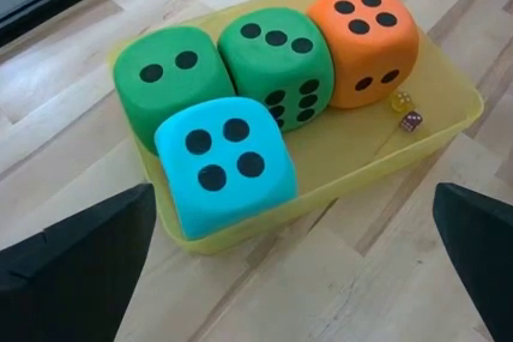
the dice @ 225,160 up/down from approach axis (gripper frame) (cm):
4.5 down
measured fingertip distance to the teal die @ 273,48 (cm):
20.4
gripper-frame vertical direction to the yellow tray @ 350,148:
down
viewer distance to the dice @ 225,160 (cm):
24.1
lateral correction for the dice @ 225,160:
left
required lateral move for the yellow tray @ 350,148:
right
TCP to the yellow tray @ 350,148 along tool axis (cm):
22.3
